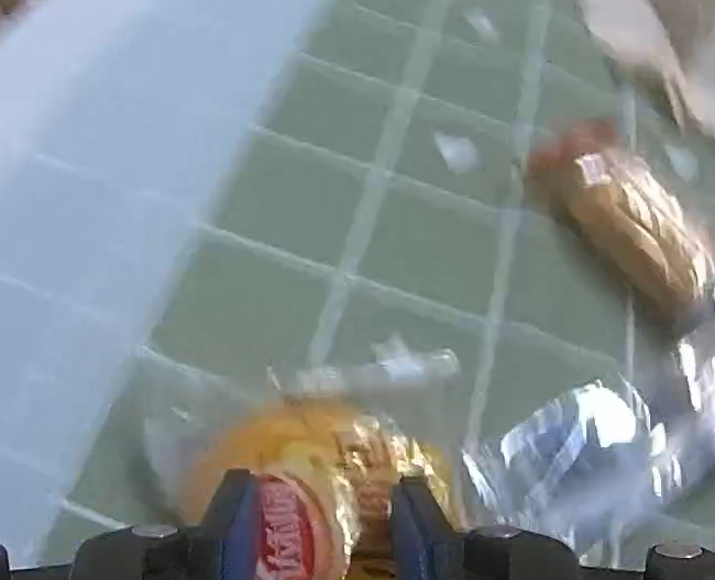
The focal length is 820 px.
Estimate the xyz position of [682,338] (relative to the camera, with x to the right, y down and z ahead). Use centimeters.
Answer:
(10.9, 1.6, 26.1)

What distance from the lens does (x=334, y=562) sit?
12.9 cm

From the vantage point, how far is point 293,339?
0.759 feet

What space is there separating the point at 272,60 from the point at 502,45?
0.110 meters

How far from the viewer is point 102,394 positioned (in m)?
0.207

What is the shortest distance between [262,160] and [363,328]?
0.072 m

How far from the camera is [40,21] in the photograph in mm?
296

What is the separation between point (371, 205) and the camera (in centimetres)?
27.2

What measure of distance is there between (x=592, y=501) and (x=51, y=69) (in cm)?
23.4

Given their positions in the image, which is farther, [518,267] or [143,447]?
[518,267]

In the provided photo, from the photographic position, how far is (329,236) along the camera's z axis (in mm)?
259

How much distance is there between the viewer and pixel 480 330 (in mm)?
249

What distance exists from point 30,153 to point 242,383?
0.356 feet

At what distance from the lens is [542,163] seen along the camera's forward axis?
283 mm

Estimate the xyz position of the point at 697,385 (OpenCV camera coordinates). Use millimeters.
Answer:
(104, 29, 235)

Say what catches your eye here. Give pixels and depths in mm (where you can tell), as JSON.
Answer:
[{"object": "green checked tablecloth", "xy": [297, 166], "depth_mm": 275}, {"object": "crinkled clear packet", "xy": [603, 464]}, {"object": "clear wrapper", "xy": [318, 541]}, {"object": "brown wrapped bun", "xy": [630, 222], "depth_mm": 267}]

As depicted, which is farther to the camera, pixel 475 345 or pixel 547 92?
pixel 547 92

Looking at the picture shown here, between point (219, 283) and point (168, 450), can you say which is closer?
point (168, 450)
